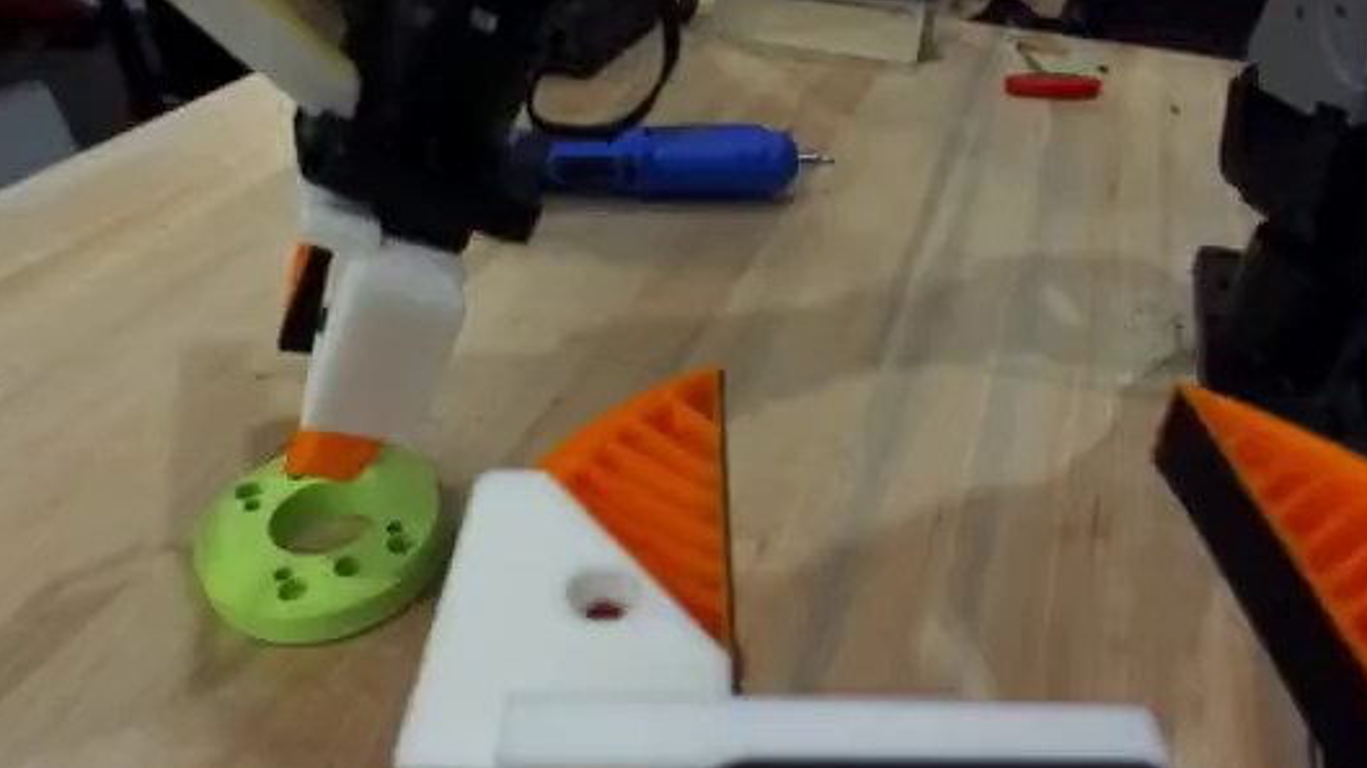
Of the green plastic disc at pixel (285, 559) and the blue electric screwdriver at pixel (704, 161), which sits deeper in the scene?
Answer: The blue electric screwdriver
